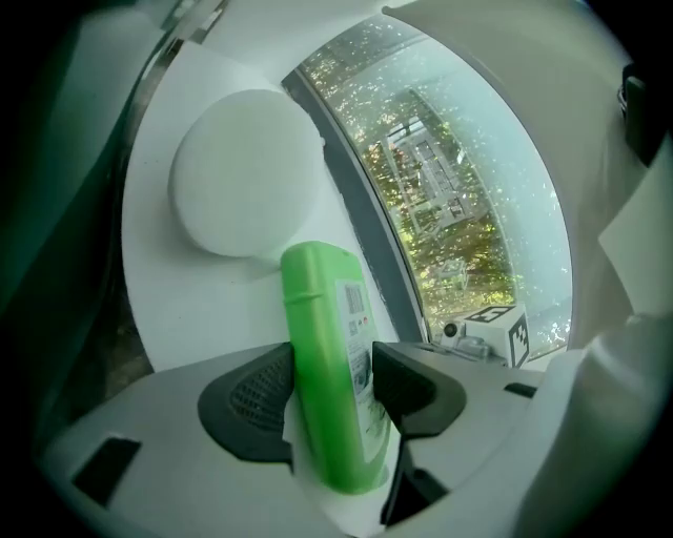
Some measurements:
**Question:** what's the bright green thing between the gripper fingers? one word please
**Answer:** bottle

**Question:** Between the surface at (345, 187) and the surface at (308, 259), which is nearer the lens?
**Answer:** The surface at (308, 259).

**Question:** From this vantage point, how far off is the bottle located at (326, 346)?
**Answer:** 7.3 centimeters.

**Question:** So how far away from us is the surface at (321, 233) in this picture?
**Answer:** 23.5 centimeters.

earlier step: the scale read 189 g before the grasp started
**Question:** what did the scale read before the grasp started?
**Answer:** 189 g

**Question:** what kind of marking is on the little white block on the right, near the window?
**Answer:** it has black and white square marker patterns on its faces.

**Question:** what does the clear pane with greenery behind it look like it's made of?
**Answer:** glass or clear plastic

